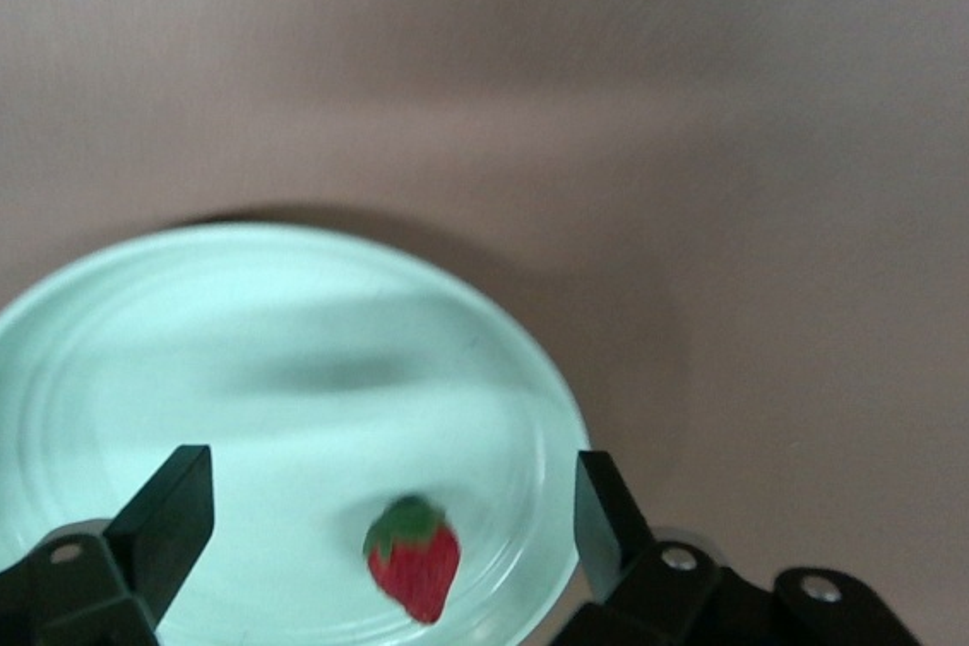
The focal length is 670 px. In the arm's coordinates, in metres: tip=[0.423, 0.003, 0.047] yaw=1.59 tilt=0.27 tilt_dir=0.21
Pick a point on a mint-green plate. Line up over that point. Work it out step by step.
Mint-green plate: at (346, 379)
Where the gripper would land: (395, 381)
Error right in the picture ≈ -0.016 m
Error up in the picture ≈ 0.000 m
Picture right, in the arm's axes = (cos(yaw), sin(yaw)) = (cos(1.59), sin(1.59)) = (-0.019, 1.000)
Picture up, in the arm's axes = (-sin(yaw), cos(yaw)) = (-1.000, -0.019)
Move = error right * picture right + error up * picture up = -0.016 * (-0.019, 1.000) + 0.000 * (-1.000, -0.019) = (0.000, -0.016) m
Target = tip + move = (0.423, 0.003) + (0.000, -0.016) = (0.423, -0.013) m
Distance to move = sqrt(0.000^2 + (-0.016)^2) = 0.016 m
Lined up before moving (within 0.02 m)? 0.016 < 0.02, so yes
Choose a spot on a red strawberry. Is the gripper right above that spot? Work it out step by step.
Red strawberry: at (410, 547)
Where the gripper would land: (395, 381)
Error right in the picture ≈ 0.002 m
Error up in the picture ≈ -0.061 m
Picture right, in the arm's axes = (cos(yaw), sin(yaw)) = (cos(1.59), sin(1.59)) = (-0.019, 1.000)
Picture up, in the arm's axes = (-sin(yaw), cos(yaw)) = (-1.000, -0.019)
Move = error right * picture right + error up * picture up = 0.002 * (-0.019, 1.000) + (-0.061) * (-1.000, -0.019) = (0.061, 0.003) m
Target = tip + move = (0.423, 0.003) + (0.061, 0.003) = (0.484, 0.006) m
Distance to move = sqrt(0.061^2 + 0.003^2) = 0.061 m
Lined up (within 0.02 m)? 0.061 >= 0.02, so no
